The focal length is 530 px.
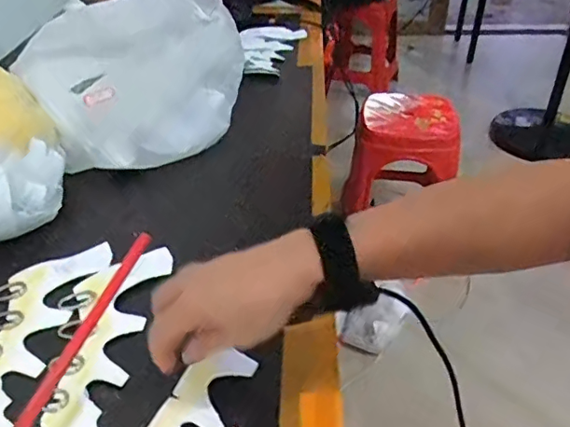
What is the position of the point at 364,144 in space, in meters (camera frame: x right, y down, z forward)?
(0.246, -0.216, 1.642)

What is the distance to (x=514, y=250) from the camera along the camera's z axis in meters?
0.33

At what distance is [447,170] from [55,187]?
1.23 meters

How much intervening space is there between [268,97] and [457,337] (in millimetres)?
852

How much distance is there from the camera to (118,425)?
1.293ft

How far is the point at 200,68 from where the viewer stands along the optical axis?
705 millimetres

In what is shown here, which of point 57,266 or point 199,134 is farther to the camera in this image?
point 199,134

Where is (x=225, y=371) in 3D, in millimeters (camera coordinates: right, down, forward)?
(-48, 127, 423)

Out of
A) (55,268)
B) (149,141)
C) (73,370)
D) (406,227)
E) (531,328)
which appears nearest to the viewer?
(406,227)

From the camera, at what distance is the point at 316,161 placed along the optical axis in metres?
0.71

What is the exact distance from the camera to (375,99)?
67.86 inches

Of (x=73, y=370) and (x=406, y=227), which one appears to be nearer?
(x=406, y=227)

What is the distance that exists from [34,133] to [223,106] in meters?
0.25

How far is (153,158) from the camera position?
65.2 cm

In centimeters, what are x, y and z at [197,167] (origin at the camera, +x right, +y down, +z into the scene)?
(-11.5, -6.1, 69.6)

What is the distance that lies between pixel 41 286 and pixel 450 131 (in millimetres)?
1253

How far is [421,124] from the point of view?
1.56 m

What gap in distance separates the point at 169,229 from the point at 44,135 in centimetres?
18.6

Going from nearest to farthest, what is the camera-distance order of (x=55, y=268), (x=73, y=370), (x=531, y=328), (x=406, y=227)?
1. (x=406, y=227)
2. (x=73, y=370)
3. (x=55, y=268)
4. (x=531, y=328)

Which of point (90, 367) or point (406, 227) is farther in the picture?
point (90, 367)

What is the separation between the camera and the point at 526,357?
131.9 cm

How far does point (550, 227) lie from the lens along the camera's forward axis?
0.32 meters

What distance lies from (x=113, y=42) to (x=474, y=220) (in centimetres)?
55.9
